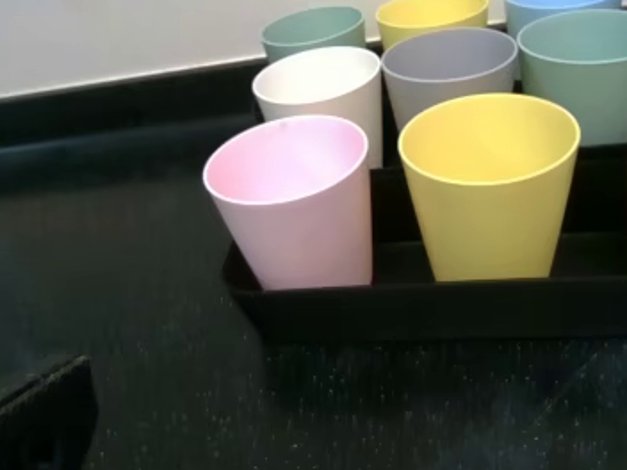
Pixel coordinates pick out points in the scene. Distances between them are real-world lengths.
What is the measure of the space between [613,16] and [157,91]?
0.373m

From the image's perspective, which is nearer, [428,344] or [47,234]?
[428,344]

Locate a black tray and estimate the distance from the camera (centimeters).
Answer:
(529, 305), 25.0 centimeters

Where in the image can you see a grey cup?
(449, 70)

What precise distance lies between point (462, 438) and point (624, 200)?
0.156 meters

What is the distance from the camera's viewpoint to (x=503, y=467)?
0.733ft

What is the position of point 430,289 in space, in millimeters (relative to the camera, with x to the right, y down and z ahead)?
(51, 24, 251)

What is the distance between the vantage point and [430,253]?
0.912ft

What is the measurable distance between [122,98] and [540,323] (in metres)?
0.423

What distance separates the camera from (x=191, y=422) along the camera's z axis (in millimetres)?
274

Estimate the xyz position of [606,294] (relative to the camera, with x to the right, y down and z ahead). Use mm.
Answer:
(124, 25, 239)

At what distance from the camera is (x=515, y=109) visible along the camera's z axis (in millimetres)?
269

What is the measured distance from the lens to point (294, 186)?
1.021 ft

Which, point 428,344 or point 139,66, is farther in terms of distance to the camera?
point 139,66

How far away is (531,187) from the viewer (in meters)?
0.224

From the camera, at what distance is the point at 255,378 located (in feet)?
0.940

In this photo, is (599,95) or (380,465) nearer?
(380,465)

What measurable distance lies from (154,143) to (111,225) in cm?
11.7

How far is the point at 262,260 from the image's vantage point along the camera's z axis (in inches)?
10.80
